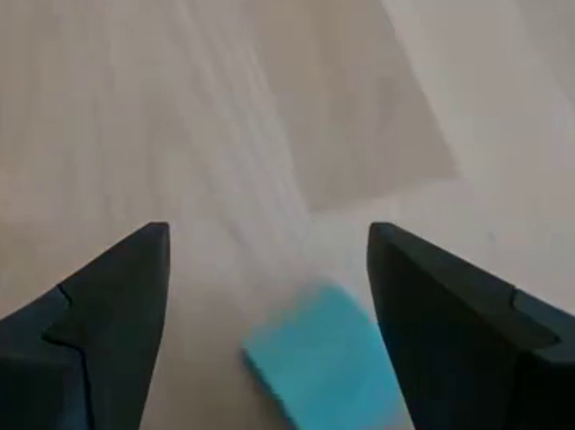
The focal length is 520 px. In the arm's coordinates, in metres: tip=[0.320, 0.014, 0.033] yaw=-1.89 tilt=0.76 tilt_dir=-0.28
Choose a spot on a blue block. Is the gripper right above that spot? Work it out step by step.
Blue block: pixel (322, 353)
Spot straight below the gripper: (260, 274)
Gap right in the picture ≈ 0.014 m
Gap up in the picture ≈ -0.022 m
Picture right, in the arm's axes = (cos(yaw), sin(yaw)) = (cos(-1.89), sin(-1.89)) = (-0.314, -0.949)
Picture up, in the arm's axes = (-sin(yaw), cos(yaw)) = (0.949, -0.314)
Move = gap right * picture right + gap up * picture up = 0.014 * (-0.314, -0.949) + (-0.022) * (0.949, -0.314) = (-0.025, -0.006) m
New position = tip + move = (0.320, 0.014) + (-0.025, -0.006) = (0.295, 0.008) m
Distance to move = sqrt((-0.025)^2 + (-0.006)^2) = 0.026 m
Lined up (within 0.02 m)? 0.026 >= 0.02, so no
